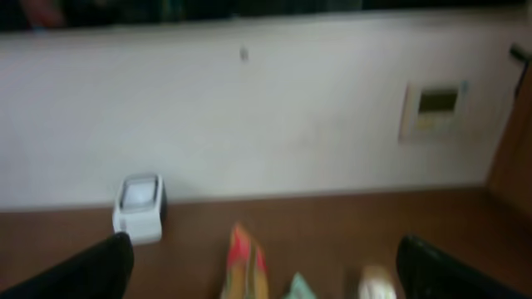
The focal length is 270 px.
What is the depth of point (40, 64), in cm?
53.6
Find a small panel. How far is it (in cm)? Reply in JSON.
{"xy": [436, 105], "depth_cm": 57.4}
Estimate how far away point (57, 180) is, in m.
0.65
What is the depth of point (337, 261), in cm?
47.5
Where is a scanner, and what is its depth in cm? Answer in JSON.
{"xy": [139, 207], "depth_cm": 54.2}
